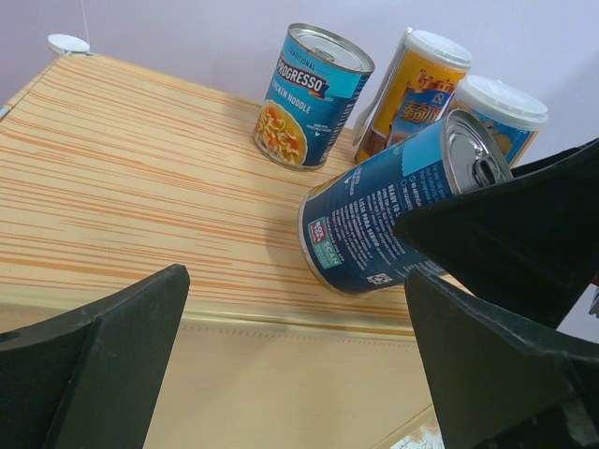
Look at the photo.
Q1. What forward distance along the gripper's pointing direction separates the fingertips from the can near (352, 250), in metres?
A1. ~0.044 metres

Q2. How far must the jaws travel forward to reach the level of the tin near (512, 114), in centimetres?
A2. ~12.4 centimetres

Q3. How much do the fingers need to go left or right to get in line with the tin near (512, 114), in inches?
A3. Right 5.5 inches

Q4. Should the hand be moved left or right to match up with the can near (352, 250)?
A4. Right

